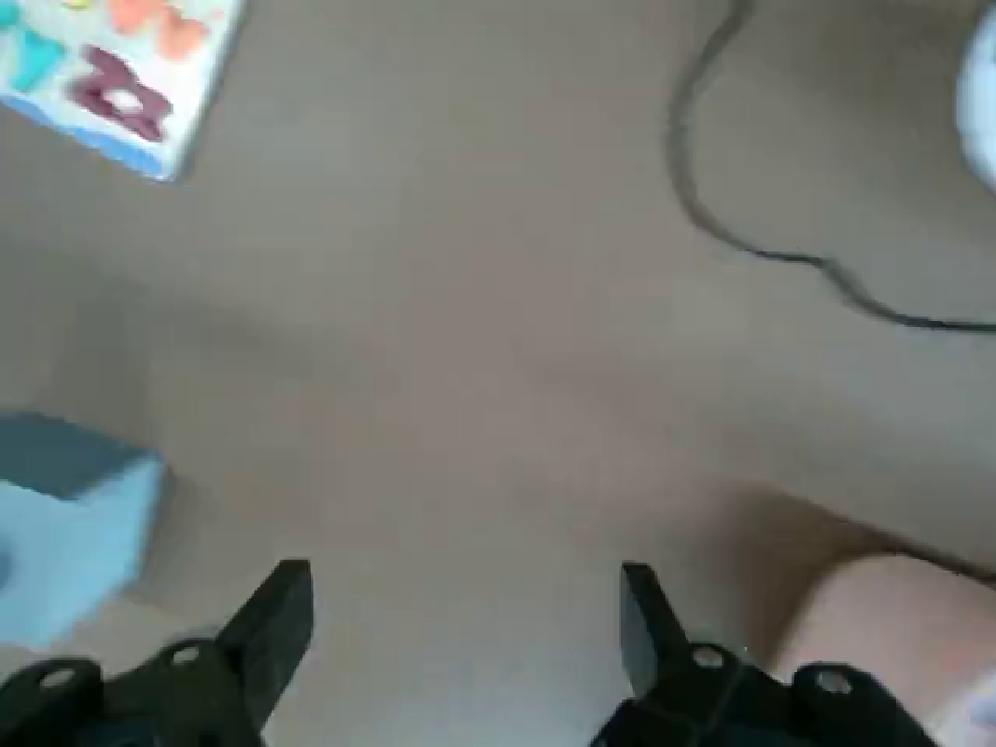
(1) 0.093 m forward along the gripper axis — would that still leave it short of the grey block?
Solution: Yes.
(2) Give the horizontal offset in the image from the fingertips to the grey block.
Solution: Left 0.222 m.
